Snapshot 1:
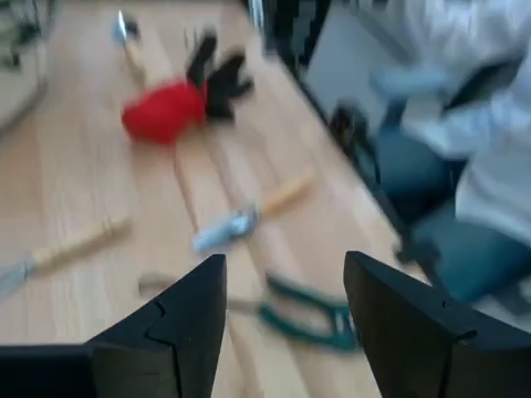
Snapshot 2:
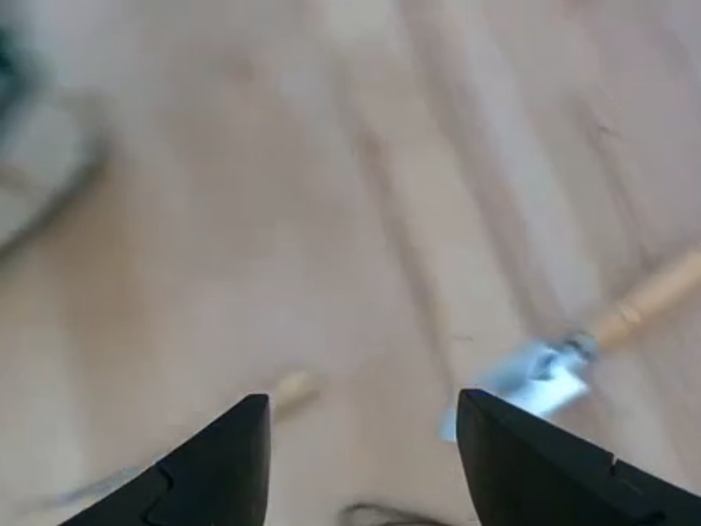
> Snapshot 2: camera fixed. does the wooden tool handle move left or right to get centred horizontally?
left
